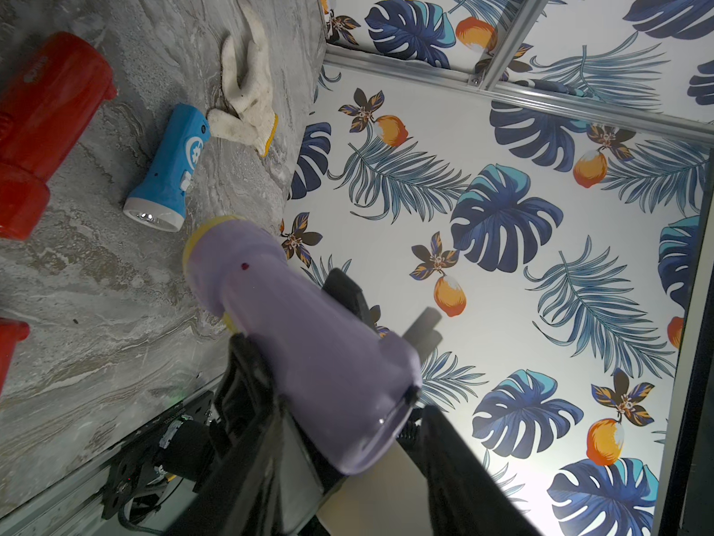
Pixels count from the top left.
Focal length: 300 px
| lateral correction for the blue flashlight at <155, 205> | left |
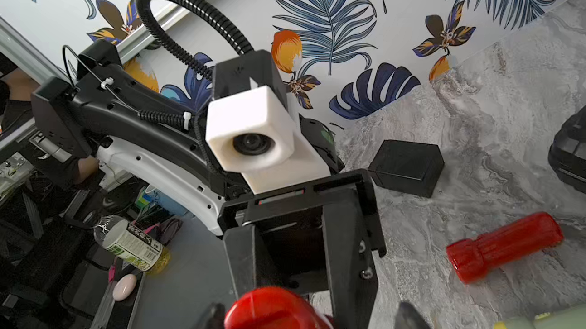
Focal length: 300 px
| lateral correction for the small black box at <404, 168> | right |
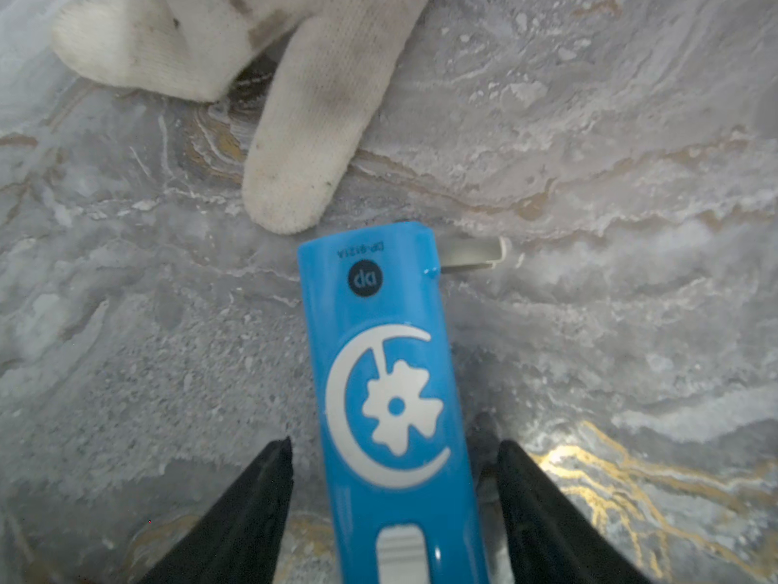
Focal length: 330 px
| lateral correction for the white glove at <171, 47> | left |
